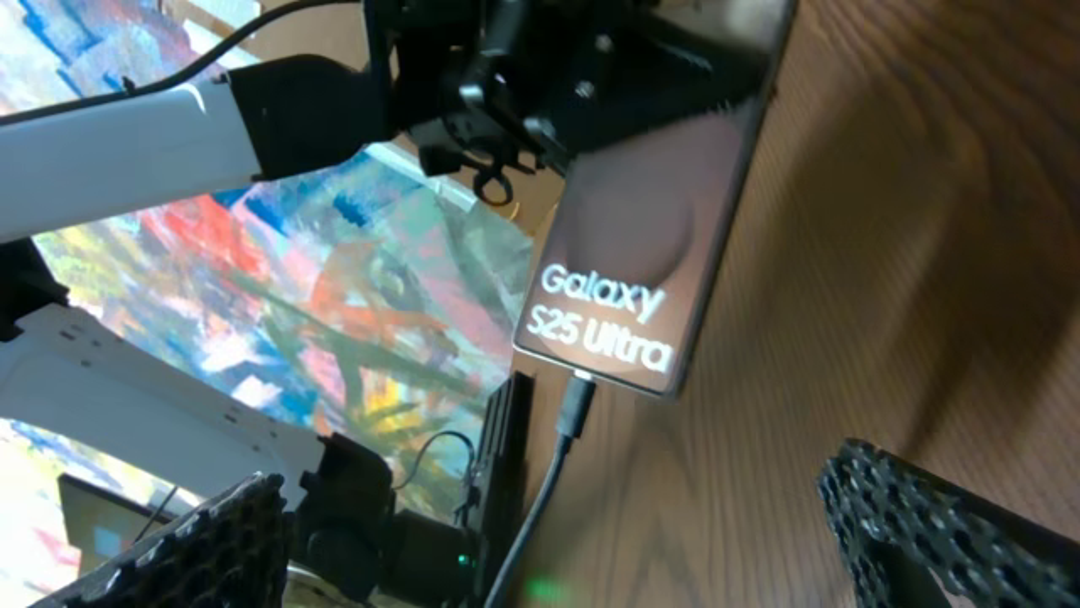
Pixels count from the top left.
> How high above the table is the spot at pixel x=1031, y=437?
About 0.0 inches
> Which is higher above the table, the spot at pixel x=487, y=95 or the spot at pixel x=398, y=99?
The spot at pixel x=398, y=99
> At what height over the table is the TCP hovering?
About 6.3 inches
